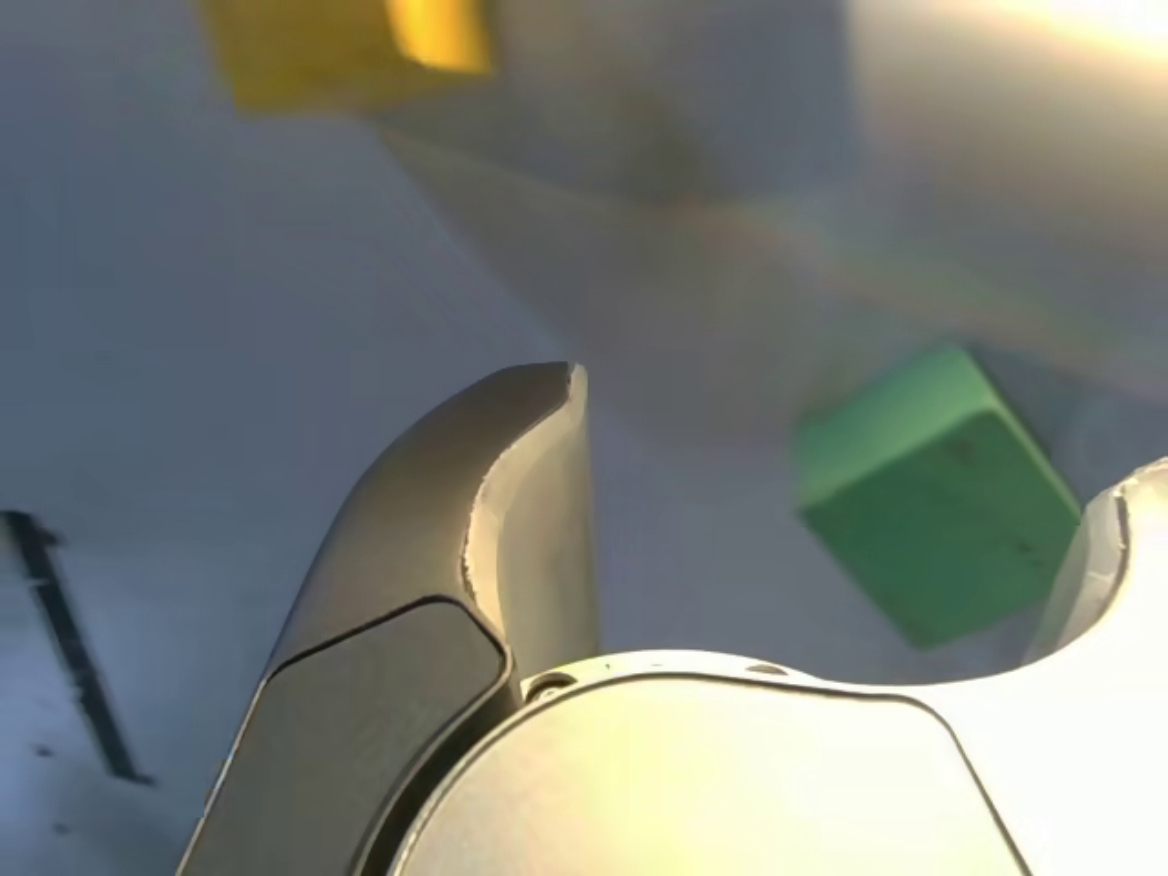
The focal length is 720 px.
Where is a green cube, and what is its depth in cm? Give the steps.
Position in the image: (931, 493)
Edge pixels: (858, 398), (1013, 610)
Apparent size = sqrt((1013 - 858)^2 + (610 - 398)^2) = 263 px
Actual size: about 5.4 cm
Distance = focal length * actual size / apparent size = 720 * 5.4 / 263 = 14.8 cm
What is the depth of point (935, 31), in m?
0.133
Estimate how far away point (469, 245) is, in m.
0.178
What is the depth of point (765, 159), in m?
0.150
